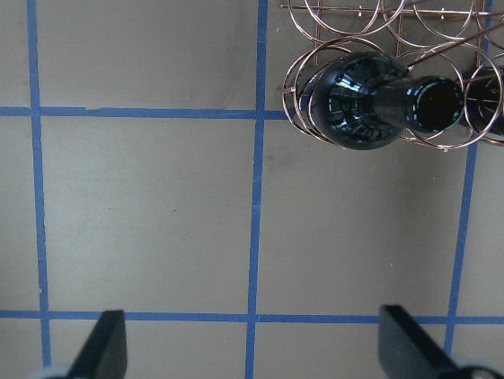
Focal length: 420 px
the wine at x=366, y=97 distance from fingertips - 163 mm
